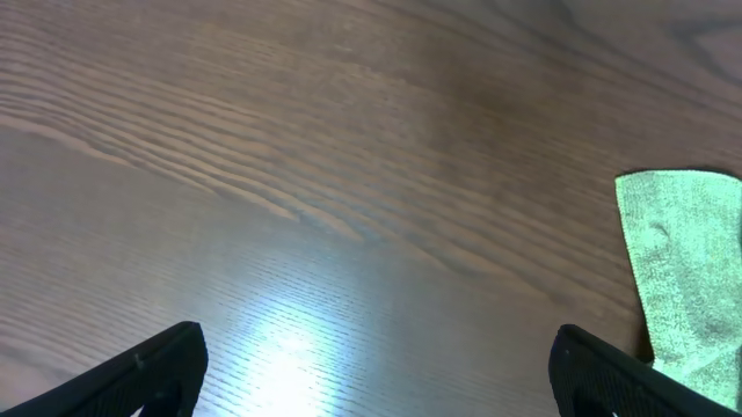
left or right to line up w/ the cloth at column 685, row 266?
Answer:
Right
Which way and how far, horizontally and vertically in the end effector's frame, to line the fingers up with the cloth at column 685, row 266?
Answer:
Right 25.6 centimeters and down 10.5 centimeters
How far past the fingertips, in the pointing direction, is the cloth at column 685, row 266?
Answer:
18.3 centimeters
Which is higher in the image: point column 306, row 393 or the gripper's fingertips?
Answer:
The gripper's fingertips
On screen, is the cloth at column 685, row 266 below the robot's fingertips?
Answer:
No
